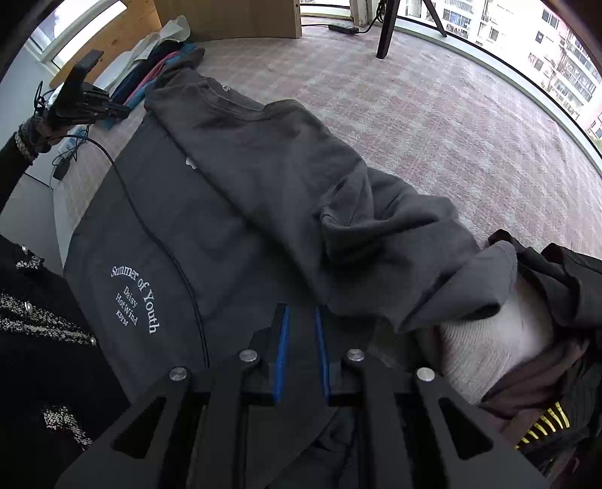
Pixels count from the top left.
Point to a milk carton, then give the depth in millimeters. I don't see a milk carton.
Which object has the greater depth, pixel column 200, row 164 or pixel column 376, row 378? pixel column 200, row 164
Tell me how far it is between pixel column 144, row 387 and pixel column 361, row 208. approximately 292 mm
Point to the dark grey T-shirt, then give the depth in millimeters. column 263, row 181, 203 mm
